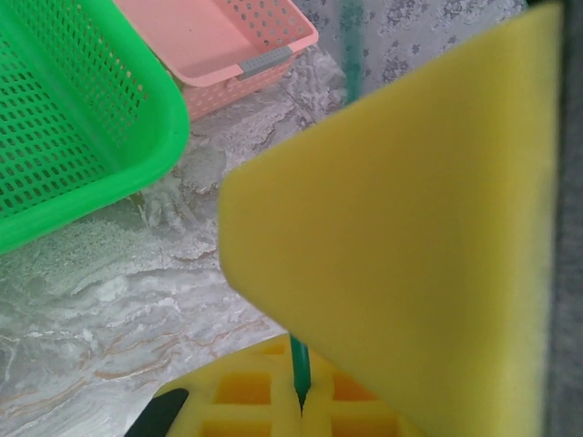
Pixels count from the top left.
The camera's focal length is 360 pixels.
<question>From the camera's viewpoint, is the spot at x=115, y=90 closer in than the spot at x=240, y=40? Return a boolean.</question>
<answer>True</answer>
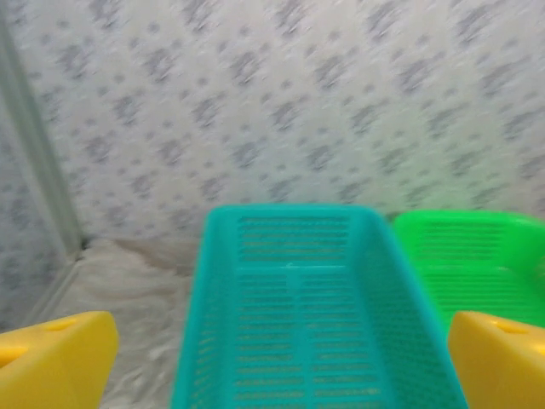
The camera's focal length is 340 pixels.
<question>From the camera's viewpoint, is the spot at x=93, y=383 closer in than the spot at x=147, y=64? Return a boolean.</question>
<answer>True</answer>
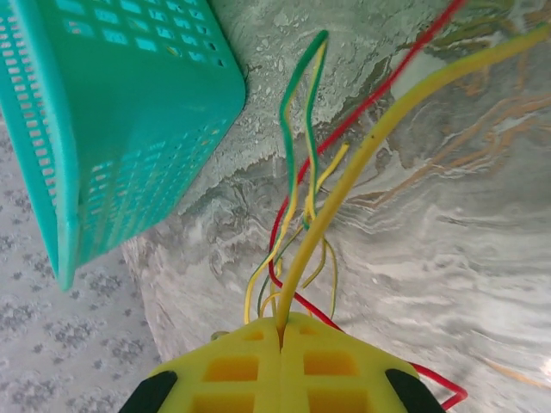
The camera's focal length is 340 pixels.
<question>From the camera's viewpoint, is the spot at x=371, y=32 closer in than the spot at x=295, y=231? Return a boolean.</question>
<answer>True</answer>
